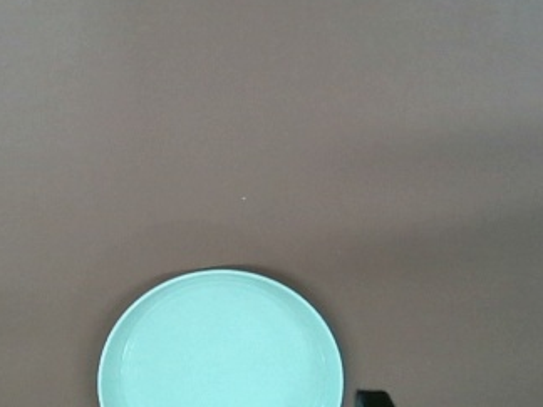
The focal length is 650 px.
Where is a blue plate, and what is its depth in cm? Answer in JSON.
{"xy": [220, 367], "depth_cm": 54.3}
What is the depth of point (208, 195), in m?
0.521
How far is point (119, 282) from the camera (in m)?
0.534
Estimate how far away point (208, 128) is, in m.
0.512
